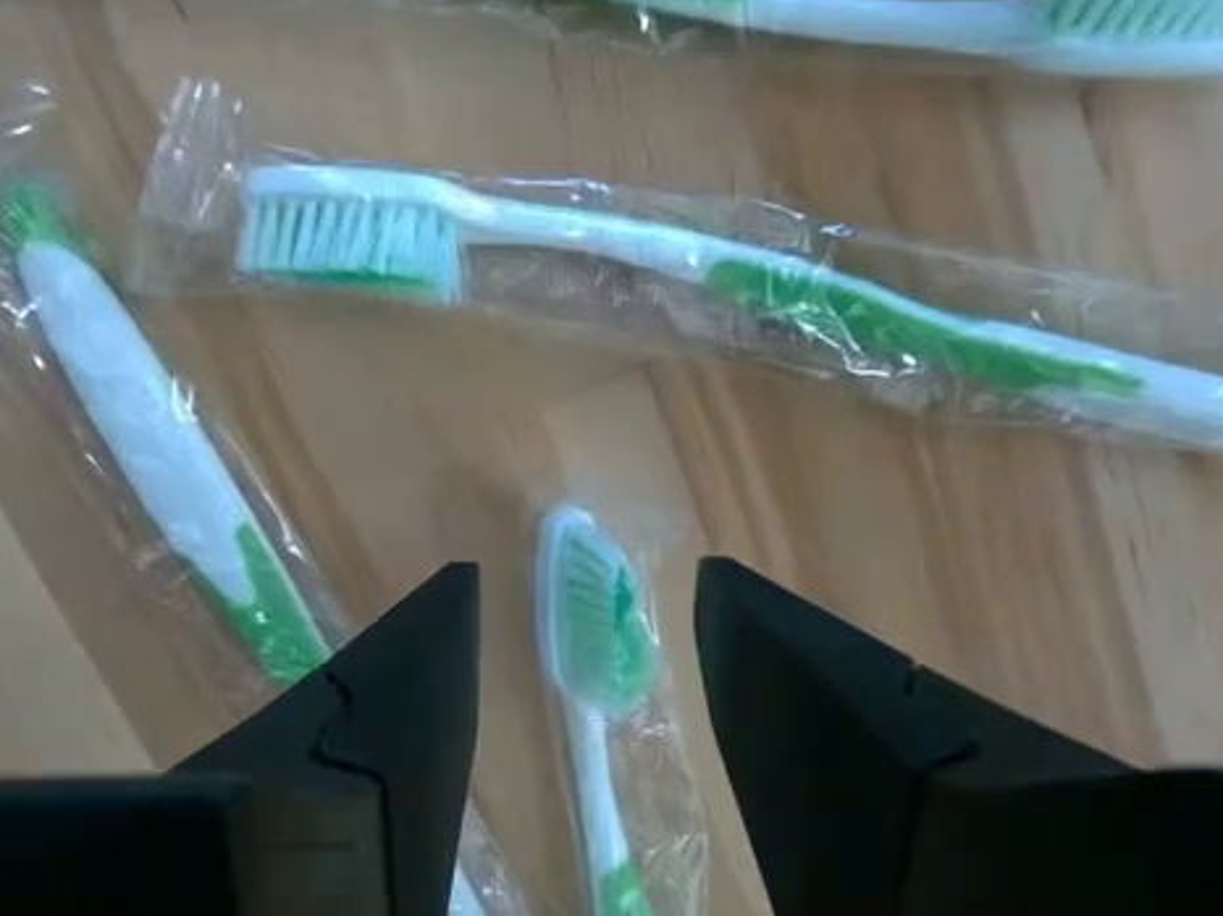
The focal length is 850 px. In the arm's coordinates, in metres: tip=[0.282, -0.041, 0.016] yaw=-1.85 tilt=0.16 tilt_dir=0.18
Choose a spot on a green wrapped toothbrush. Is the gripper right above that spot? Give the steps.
Green wrapped toothbrush: pixel (589, 660)
Where the gripper would land: (600, 536)
Error right in the picture ≈ 0.000 m
Error up in the picture ≈ -0.021 m
Picture right, in the arm's axes = (cos(yaw), sin(yaw)) = (cos(-1.85), sin(-1.85)) = (-0.276, -0.961)
Picture up, in the arm's axes = (-sin(yaw), cos(yaw)) = (0.961, -0.276)
Move = error right · picture right + error up · picture up = 0.000 · (-0.276, -0.961) + (-0.021) · (0.961, -0.276) = (-0.020, 0.006) m
New position = tip + move = (0.282, -0.041) + (-0.020, 0.006) = (0.262, -0.035) m
Distance to move = √((-0.020)² + 0.006²) = 0.021 m
Lined up (within 0.02 m)? 0.021 ≥ 0.02, so no
